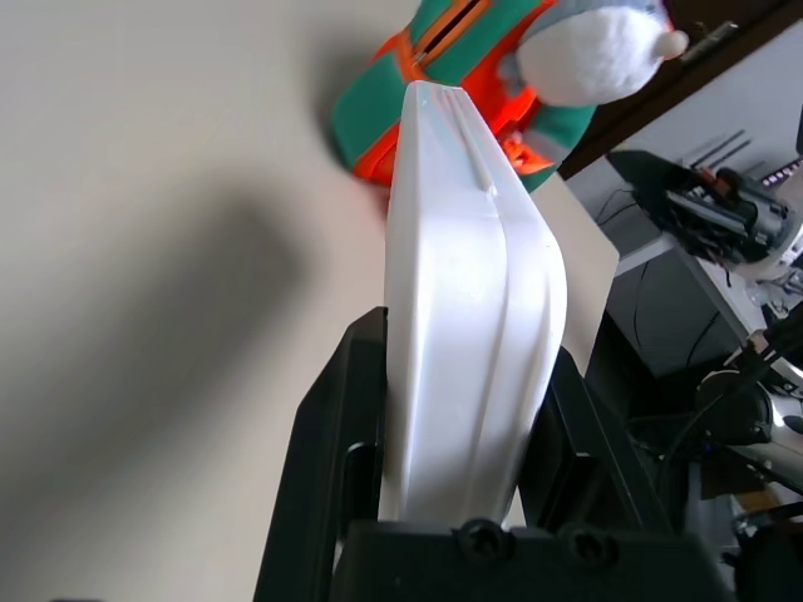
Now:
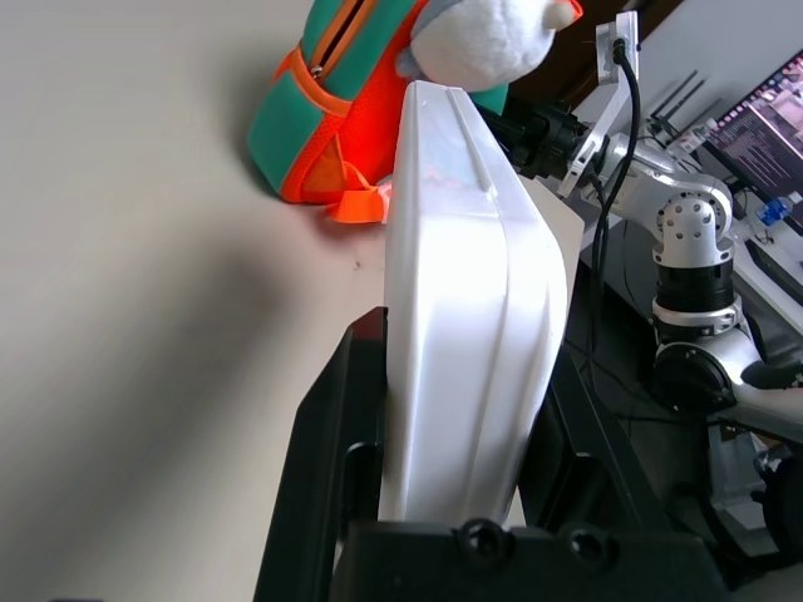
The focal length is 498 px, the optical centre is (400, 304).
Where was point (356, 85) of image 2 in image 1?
[456, 79]
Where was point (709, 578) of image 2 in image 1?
on the gripper
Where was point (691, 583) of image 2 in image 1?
on the gripper
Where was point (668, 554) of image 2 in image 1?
on the gripper
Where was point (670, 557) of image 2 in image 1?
on the gripper
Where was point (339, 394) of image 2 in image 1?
on the gripper
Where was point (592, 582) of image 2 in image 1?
on the gripper
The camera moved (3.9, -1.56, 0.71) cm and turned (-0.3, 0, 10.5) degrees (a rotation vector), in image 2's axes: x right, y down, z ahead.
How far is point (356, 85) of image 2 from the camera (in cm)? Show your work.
Match in image 1: (456, 79)
Lens distortion: small
Corrected for the turn = (456, 79) rotated by (0.3, 0, -10.5) degrees = (414, 69)
Disparity in x = 414 - 356 = 58 px
Pixels from centre = 414 - 400 = 14 px
Depth = (focal length * move right - pixels from centre * move ahead) / disparity = (498 * 3.9 - 14 * 0.71) / 58 = (1942.2 - 9.94) / 58 = 1932.26 / 58 = 33.3 cm
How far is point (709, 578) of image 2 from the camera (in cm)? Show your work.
Match in image 1: it moves with the camera, so can't triangulate
Depth by eye ≈ 6.1 cm
